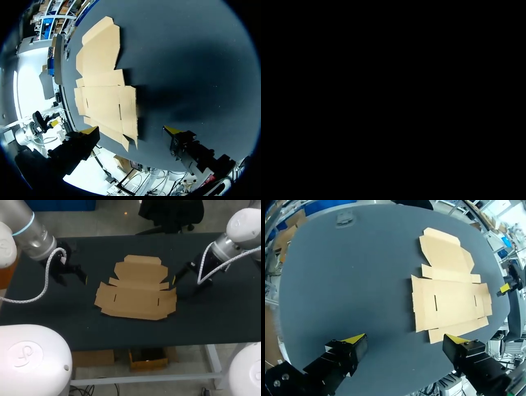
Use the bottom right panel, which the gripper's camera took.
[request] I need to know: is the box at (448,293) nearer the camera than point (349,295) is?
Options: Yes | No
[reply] No
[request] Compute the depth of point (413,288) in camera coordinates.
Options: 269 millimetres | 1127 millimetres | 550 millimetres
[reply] 269 millimetres
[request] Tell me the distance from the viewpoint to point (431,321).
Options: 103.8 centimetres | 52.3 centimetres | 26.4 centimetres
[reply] 26.4 centimetres
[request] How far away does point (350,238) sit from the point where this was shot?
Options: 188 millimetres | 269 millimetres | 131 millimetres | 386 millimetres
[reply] 269 millimetres
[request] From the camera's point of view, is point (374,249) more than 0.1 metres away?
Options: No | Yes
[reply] Yes
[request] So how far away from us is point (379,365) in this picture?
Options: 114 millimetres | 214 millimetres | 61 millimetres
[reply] 214 millimetres
